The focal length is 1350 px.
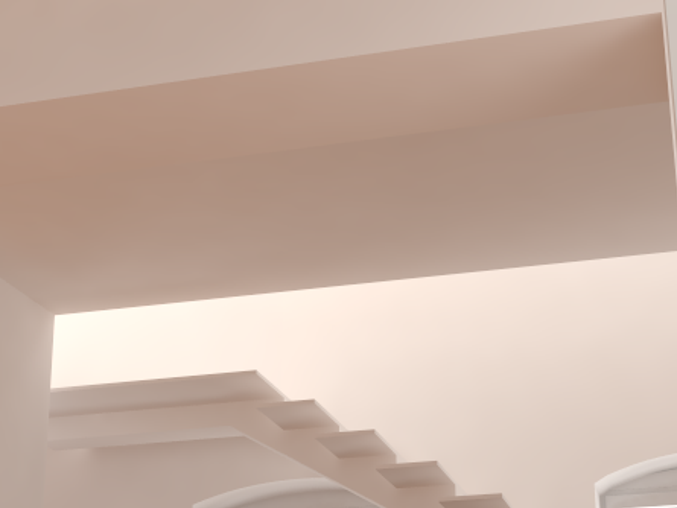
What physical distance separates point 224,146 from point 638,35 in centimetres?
135

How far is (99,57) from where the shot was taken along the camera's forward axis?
13.3 feet

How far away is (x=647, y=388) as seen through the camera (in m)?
7.23

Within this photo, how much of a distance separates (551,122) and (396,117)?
1082mm

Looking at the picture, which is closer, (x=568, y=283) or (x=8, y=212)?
(x=8, y=212)

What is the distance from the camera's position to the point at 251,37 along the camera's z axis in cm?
392

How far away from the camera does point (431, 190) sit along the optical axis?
5.58 meters

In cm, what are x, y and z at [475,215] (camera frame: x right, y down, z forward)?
(59, -16, 581)

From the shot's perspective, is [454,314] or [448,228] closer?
[448,228]

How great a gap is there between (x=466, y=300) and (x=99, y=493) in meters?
2.43

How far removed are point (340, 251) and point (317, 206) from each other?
52cm

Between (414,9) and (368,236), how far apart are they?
2293 millimetres

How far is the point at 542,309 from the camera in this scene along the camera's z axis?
756cm

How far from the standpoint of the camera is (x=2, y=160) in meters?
4.41

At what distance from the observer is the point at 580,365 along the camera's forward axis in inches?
290

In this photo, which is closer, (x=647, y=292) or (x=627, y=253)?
(x=627, y=253)

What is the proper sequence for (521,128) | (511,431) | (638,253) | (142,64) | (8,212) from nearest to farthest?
(142,64), (521,128), (8,212), (638,253), (511,431)

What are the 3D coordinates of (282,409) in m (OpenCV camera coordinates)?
(-0.28, 0.77, 6.63)

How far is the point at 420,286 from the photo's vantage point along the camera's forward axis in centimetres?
781

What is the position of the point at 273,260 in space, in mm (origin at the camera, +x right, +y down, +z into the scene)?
(-302, 35, 6286)

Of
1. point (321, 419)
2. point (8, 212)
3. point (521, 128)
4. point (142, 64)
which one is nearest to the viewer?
point (142, 64)

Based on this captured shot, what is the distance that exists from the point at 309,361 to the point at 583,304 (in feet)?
5.27

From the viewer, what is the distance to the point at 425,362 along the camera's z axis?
7.63 m
